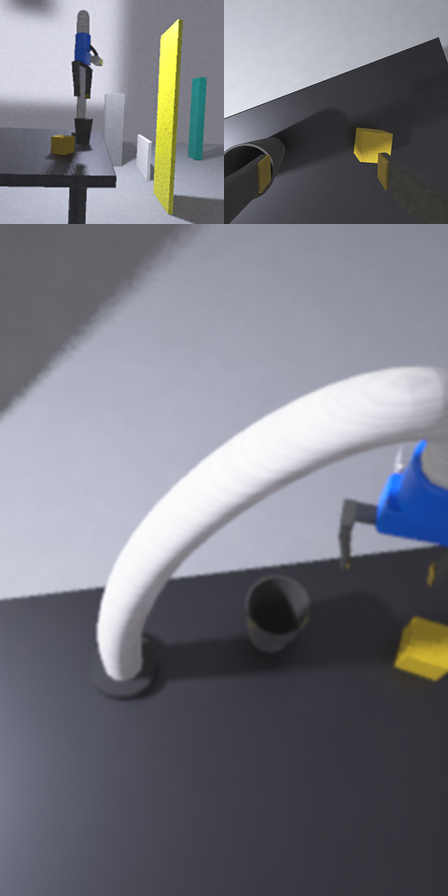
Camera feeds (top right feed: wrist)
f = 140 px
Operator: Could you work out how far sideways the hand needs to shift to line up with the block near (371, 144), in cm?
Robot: That's 7.9 centimeters to the right.
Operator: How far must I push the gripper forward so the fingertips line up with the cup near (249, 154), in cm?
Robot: Close to 14.2 centimeters.
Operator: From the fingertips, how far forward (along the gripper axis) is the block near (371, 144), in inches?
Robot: About 5.3 inches.
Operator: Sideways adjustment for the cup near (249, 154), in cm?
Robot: It comes to 14.2 centimeters to the left.
